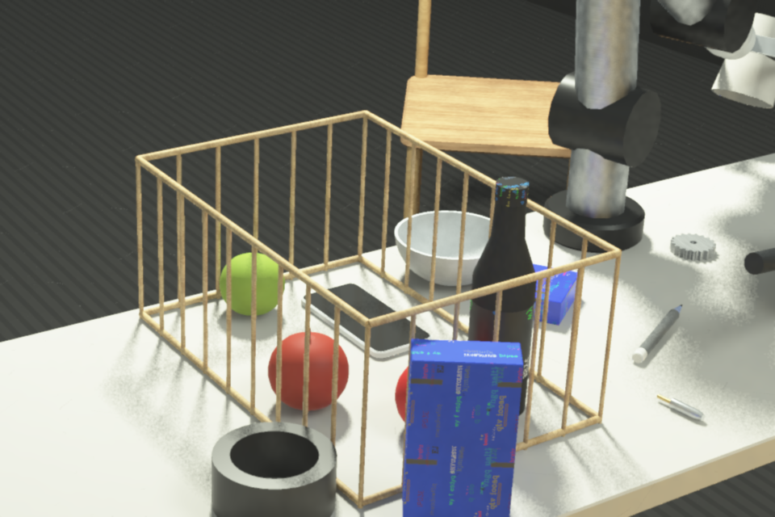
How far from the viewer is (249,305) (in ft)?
5.57

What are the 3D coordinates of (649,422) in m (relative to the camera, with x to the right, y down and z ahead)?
(0.250, 0.156, 1.566)

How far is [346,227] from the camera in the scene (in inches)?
164.99

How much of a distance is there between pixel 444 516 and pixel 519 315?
0.22 metres

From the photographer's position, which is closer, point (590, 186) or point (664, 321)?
point (664, 321)

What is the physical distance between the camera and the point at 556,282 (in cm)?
177.0

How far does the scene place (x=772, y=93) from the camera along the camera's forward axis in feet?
7.22

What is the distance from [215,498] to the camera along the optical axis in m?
1.39

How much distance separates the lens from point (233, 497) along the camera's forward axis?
1363 mm

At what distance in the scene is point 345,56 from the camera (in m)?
5.42

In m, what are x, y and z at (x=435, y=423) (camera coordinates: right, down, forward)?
(0.040, 0.136, 1.352)

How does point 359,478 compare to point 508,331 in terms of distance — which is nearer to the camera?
point 359,478

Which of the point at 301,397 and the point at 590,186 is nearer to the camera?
the point at 301,397

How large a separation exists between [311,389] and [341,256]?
251.7cm

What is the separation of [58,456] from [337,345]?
11.13 inches

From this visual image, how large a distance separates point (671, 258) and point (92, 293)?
214.3 cm

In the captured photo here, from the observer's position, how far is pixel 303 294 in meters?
1.78
